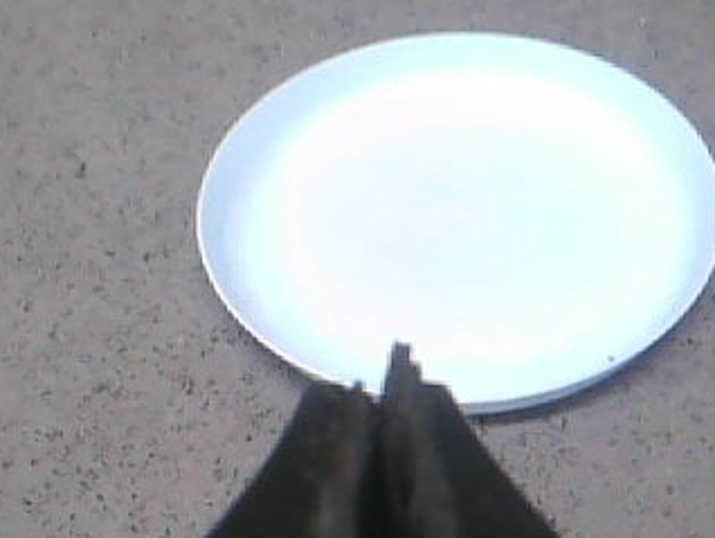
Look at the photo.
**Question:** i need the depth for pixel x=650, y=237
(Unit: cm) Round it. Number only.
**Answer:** 39

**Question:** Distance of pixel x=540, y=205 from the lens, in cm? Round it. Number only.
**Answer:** 41

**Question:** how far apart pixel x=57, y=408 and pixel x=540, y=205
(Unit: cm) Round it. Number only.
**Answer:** 19

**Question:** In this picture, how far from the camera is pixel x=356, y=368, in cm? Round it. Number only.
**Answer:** 36

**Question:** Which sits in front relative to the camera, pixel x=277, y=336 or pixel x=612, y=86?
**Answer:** pixel x=277, y=336

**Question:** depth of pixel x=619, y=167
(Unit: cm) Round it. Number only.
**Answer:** 42

